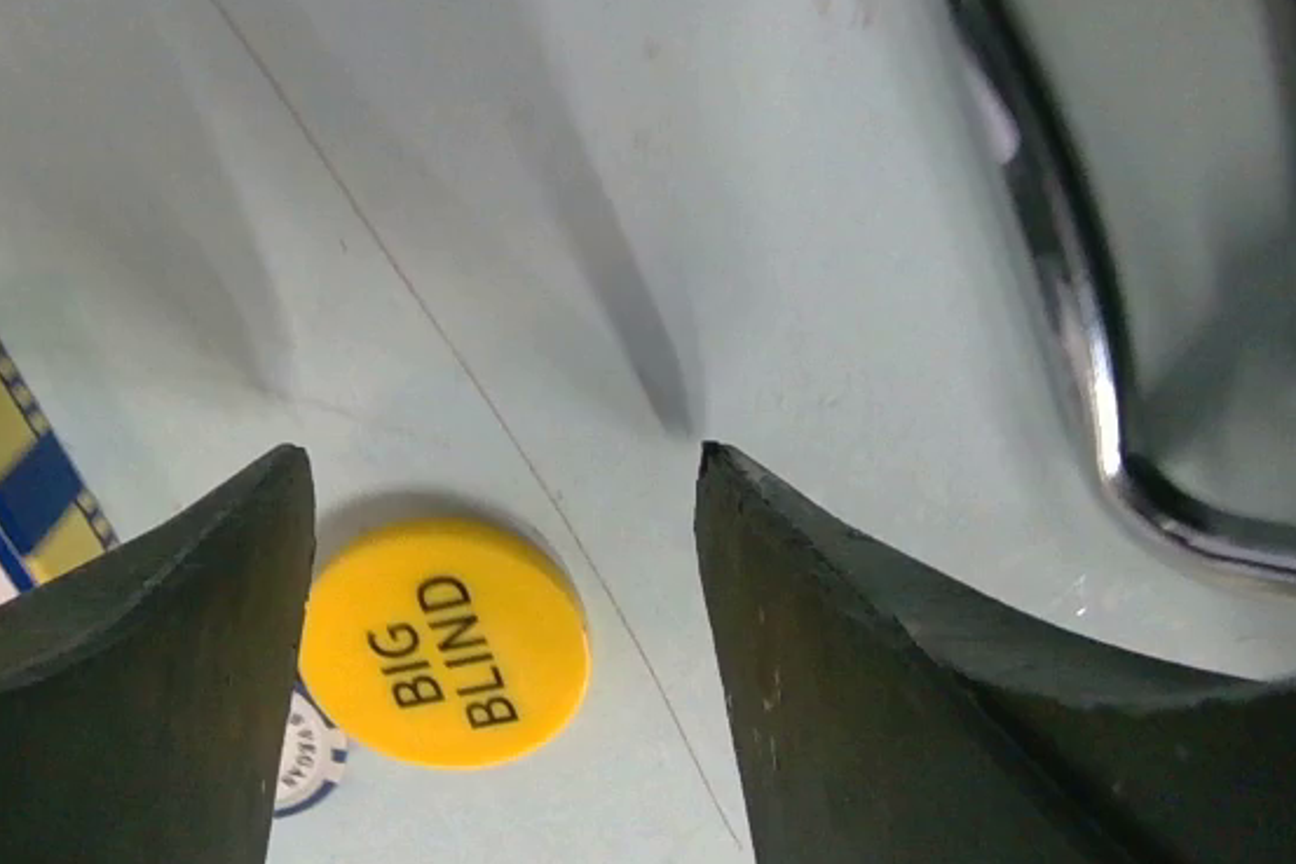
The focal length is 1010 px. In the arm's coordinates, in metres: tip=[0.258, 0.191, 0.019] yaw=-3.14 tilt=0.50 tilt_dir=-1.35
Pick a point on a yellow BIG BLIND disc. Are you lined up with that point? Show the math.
Yellow BIG BLIND disc: at (444, 642)
Spot straight below the gripper: (510, 442)
Offset right in the picture: about -0.011 m
Offset up in the picture: about -0.037 m
Picture right, in the arm's axes = (cos(yaw), sin(yaw)) = (cos(-3.14), sin(-3.14)) = (-1.000, -0.002)
Picture up, in the arm's axes = (-sin(yaw), cos(yaw)) = (0.002, -1.000)
Move = offset right * picture right + offset up * picture up = -0.011 * (-1.000, -0.002) + (-0.037) * (0.002, -1.000) = (0.011, 0.037) m
New position = tip + move = (0.258, 0.191) + (0.011, 0.037) = (0.269, 0.228) m
Length of the move = sqrt(0.011^2 + 0.037^2) = 0.039 m
Lined up (within 0.02 m)? 0.039 >= 0.02, so no
